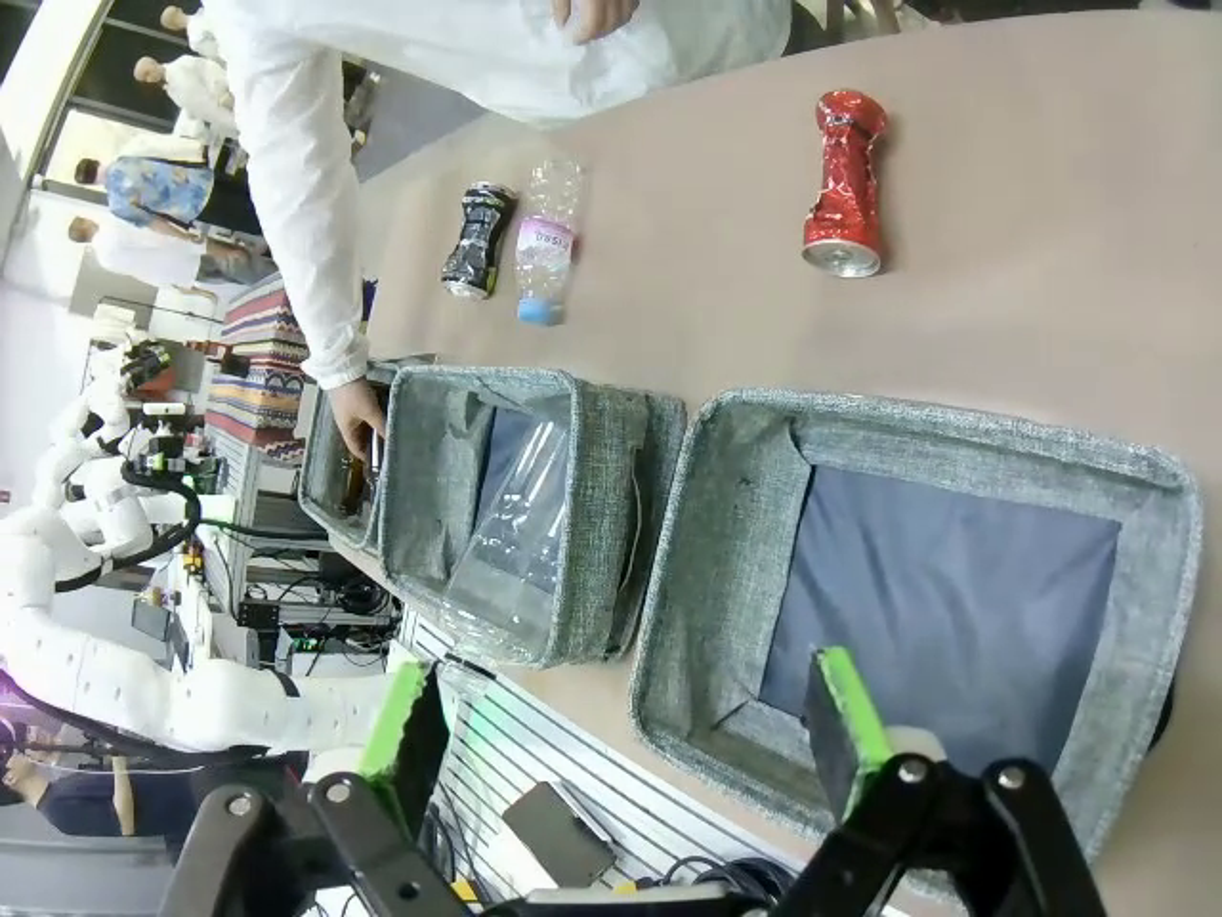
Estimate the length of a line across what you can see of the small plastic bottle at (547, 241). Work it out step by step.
Real size ≈ 5.5 cm
Edge pixels: (518, 237), (573, 245)
Apparent size = √((573 − 518)² + (245 − 237)²) = 56 px
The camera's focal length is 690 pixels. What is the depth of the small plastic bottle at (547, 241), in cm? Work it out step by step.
Depth = focal length × real size ÷ apparent size = 690 × 5.5 ÷ 56 = 67.8 cm
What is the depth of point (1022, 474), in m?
0.327
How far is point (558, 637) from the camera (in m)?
0.481
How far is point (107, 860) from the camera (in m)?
2.902
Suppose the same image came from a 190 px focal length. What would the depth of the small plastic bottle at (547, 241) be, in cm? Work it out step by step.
Depth = focal length × real size ÷ apparent size = 190 × 5.5 ÷ 56 = 18.7 cm
